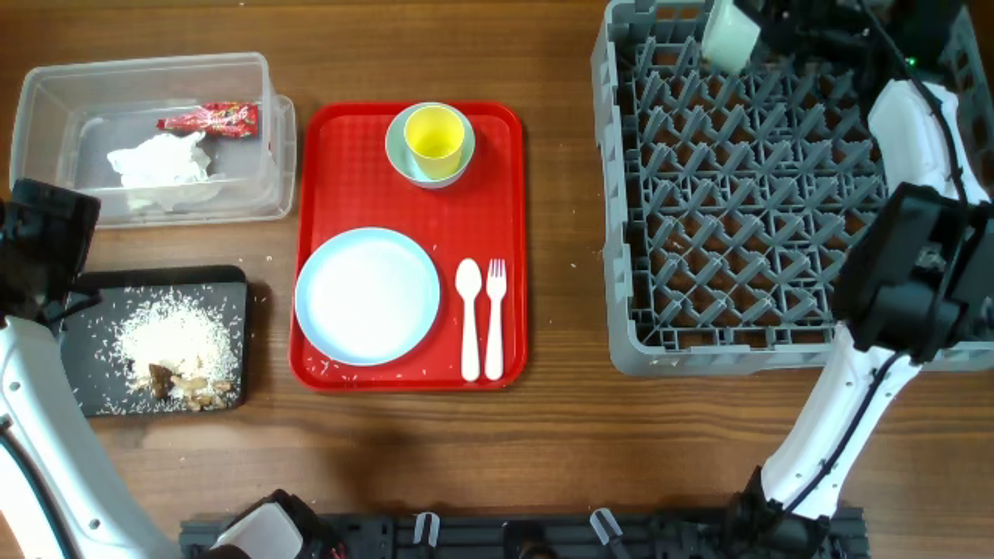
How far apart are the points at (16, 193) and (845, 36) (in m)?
0.808
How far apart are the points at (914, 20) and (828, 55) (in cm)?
8.9
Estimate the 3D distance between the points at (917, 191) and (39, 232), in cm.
69.8
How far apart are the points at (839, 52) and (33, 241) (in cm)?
79.1
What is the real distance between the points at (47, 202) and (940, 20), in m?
0.836
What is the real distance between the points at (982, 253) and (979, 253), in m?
0.002
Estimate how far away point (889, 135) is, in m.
0.657
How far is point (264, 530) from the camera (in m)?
0.624
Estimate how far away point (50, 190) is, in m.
0.597
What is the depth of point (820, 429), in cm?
63.3
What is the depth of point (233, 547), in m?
0.463
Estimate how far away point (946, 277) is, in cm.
57.1
